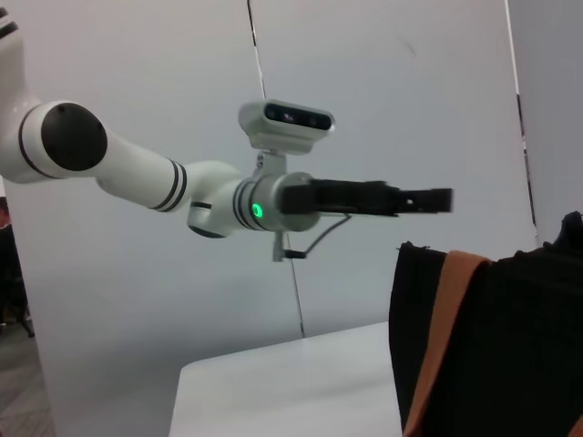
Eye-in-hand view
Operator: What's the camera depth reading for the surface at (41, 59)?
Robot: ~79.9 centimeters
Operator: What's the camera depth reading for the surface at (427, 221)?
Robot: ~90.7 centimeters
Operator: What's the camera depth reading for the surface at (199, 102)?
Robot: ~83.7 centimeters
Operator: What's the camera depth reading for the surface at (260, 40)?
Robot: ~84.3 centimeters
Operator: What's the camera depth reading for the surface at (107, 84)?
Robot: ~81.6 centimeters
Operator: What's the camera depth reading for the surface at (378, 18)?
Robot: ~86.6 centimeters
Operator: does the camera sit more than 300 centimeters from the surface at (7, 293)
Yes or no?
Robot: Yes
